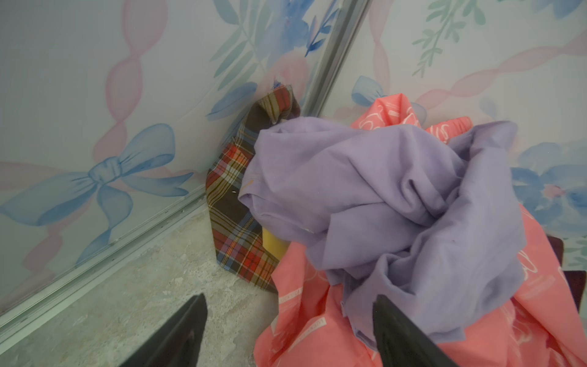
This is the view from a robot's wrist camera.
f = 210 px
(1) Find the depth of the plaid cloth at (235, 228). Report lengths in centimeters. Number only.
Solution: 27.4
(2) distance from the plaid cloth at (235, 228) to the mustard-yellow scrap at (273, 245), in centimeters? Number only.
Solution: 5.6
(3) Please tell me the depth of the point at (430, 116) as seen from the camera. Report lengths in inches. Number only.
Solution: 13.9
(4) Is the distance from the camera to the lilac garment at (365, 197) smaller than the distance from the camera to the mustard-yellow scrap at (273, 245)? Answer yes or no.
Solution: yes
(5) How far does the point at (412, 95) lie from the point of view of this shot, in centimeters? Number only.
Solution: 35.5
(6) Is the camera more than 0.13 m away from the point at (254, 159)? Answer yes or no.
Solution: yes
